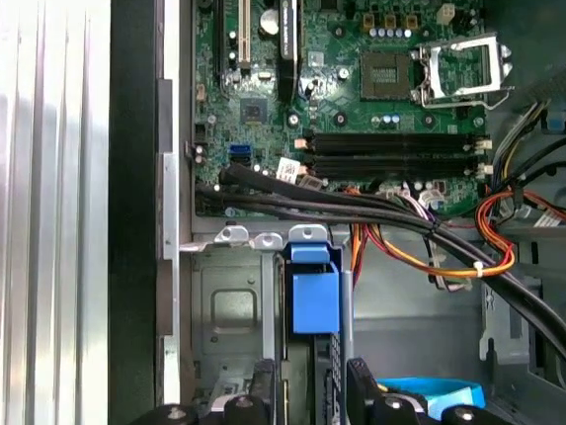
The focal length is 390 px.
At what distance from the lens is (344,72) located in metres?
0.324

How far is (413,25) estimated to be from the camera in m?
0.326

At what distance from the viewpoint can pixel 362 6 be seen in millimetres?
329

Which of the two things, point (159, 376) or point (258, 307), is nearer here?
point (159, 376)

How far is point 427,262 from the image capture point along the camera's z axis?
325 millimetres

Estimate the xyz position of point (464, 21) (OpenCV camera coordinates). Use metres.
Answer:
(0.155, -0.163, 0.330)

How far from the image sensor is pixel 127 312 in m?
0.155

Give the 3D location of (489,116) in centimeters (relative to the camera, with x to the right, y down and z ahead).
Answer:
(18.1, -8.5, 33.8)

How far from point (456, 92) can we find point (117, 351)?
0.302 m

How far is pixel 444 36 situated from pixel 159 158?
0.282 meters

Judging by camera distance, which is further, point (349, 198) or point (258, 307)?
point (258, 307)

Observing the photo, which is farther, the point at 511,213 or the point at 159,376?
the point at 511,213

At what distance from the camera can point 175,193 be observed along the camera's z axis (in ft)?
0.542

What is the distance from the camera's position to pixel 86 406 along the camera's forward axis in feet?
1.046

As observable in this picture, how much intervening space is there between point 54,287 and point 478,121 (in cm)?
38.0

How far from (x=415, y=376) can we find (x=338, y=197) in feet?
0.607

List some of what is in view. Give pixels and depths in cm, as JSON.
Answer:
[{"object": "disk", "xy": [315, 296], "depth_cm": 17.4}, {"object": "motherboard", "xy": [369, 94], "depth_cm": 32.3}, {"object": "drive cage", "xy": [226, 312], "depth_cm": 32.2}]

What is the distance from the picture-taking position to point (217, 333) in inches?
12.63
